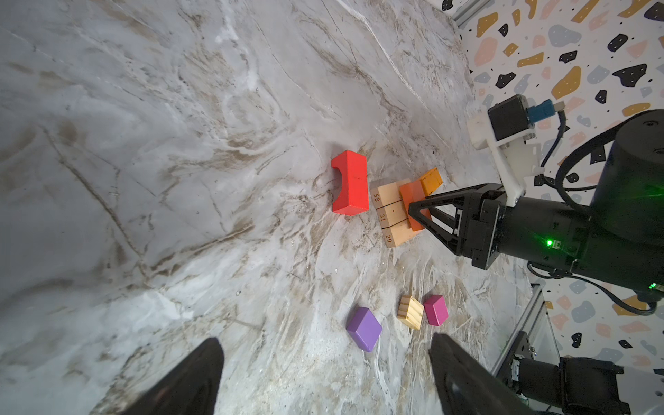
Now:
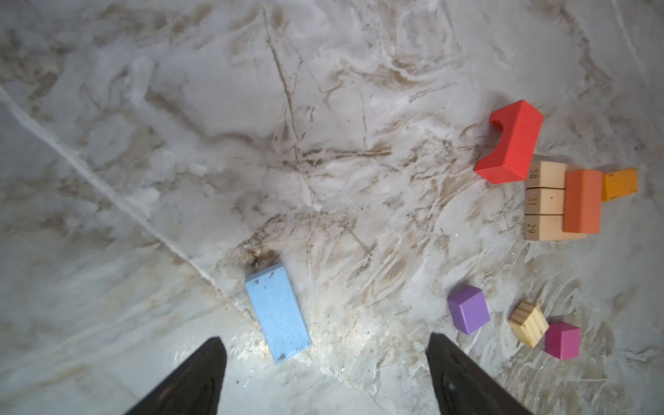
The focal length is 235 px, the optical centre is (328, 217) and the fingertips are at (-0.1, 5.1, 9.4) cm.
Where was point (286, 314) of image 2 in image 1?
out of view
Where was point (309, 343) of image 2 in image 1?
out of view
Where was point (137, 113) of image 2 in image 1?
out of view
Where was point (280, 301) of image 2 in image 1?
out of view
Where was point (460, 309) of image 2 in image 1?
[357, 334]
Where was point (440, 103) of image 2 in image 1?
[286, 166]
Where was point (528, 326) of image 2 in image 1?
[410, 315]
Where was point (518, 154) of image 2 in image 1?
[356, 192]
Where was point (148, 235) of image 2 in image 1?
out of view
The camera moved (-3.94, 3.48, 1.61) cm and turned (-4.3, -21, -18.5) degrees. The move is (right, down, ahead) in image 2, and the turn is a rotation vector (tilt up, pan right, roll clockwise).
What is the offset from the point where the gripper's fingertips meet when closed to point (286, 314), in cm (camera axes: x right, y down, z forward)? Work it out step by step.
In image 1: out of view, so can't triangulate
Depth by eye ≈ 16.8 cm
Right of the camera ≈ -3.0 cm
Down from the camera ≈ 6.5 cm
Offset = (right, down, depth) - fingertips = (-3.0, 6.5, 16.8) - (-0.1, 5.1, 9.4) = (-2.9, 1.4, 7.4) cm
If I closed now, would that point be between the fingertips? no
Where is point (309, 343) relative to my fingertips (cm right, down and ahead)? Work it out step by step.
In image 1: out of view, so can't triangulate
Depth by eye ≈ 17.3 cm
Right of the camera ≈ -1.5 cm
Down from the camera ≈ 8.7 cm
Offset = (right, down, depth) - fingertips = (-1.5, 8.7, 17.3) - (-0.1, 5.1, 9.4) = (-1.4, 3.6, 7.9) cm
If I closed now, would that point be between the fingertips? no
